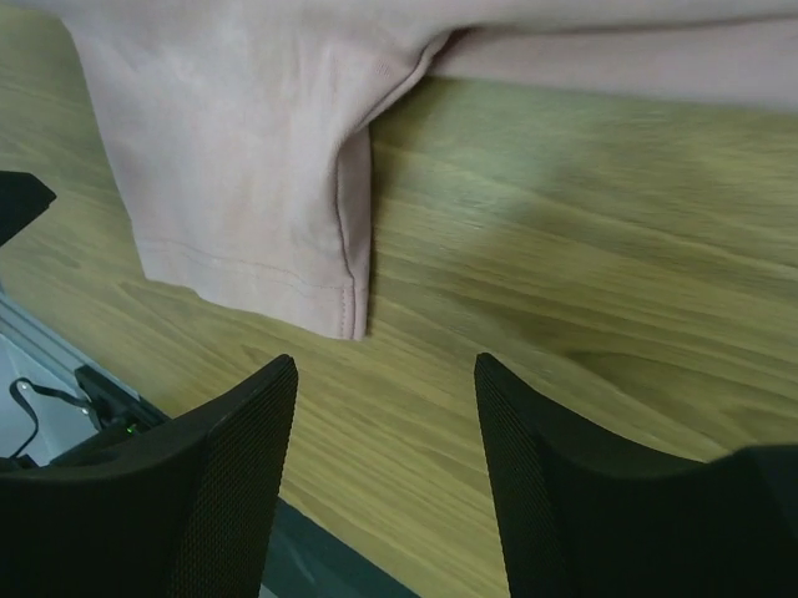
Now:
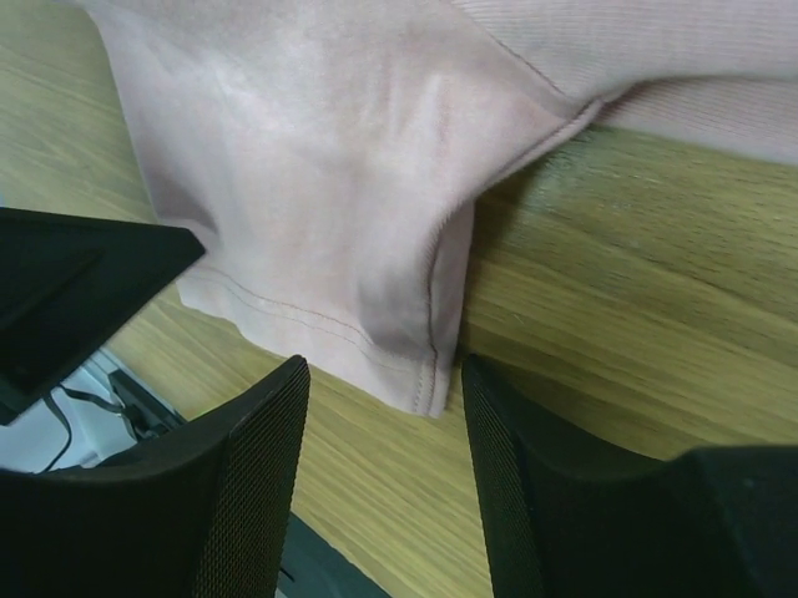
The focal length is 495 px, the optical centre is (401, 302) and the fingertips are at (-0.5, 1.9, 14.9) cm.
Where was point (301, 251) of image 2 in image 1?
[246, 210]
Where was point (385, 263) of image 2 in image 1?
[306, 202]
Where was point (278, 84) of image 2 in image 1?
[219, 67]
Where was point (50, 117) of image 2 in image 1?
[22, 119]
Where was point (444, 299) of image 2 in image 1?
[352, 225]
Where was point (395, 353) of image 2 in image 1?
[322, 285]
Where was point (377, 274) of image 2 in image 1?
[301, 215]
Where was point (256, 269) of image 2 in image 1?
[210, 233]
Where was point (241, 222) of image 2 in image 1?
[195, 193]
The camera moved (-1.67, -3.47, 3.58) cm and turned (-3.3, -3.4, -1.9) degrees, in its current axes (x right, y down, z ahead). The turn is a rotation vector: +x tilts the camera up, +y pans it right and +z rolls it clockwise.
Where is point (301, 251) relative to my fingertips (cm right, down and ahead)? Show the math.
Match in image 1: (246, 210)
Lens distortion: small
With the camera's turn undone = (246, 210) rotated by (3.3, 3.4, 1.9) degrees = (280, 177)
Parallax in y = 177 − 251 = -74 px
Pixels from centre = 177 − 302 = -125 px
Depth = (focal length × move down − pixels from centre × move ahead) / parallax = (495 × (-3.47) − (-125) × 3.58) / (-74) = (-1717.65 − (-447.5)) / (-74) = -1270.15 / (-74) = 17.2 cm
Right of the camera = (x − centre x) × depth / focal length = (301 − 401) × 17.2 / 495 = -3.5 cm
Down from the camera = (y − centre y) × depth / focal length = (251 − 302) × 17.2 / 495 = -1.8 cm
From the fingertips = (right, down, depth) − fingertips = (-3.5, -1.8, 17.2) − (-0.5, 1.9, 14.9) = (-3.0, -3.7, 2.3) cm
Is that point where the fingertips would close? no
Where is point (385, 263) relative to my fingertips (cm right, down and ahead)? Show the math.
Match in image 1: (306, 202)
Lens distortion: small
With the camera's turn undone = (306, 202) rotated by (3.3, 3.4, 1.9) degrees = (339, 170)
Parallax in y = 170 − 263 = -93 px
Pixels from centre = 170 − 302 = -132 px
Depth = (focal length × move down − pixels from centre × move ahead) / parallax = (495 × (-3.47) − (-132) × 3.58) / (-93) = (-1717.65 − (-472.56)) / (-93) = -1245.09 / (-93) = 13.4 cm
Right of the camera = (x − centre x) × depth / focal length = (385 − 401) × 13.4 / 495 = -0.4 cm
Down from the camera = (y − centre y) × depth / focal length = (263 − 302) × 13.4 / 495 = -1.1 cm
From the fingertips = (right, down, depth) − fingertips = (-0.4, -1.1, 13.4) − (-0.5, 1.9, 14.9) = (0.1, -3.0, -1.5) cm
Is that point where the fingertips would close? no
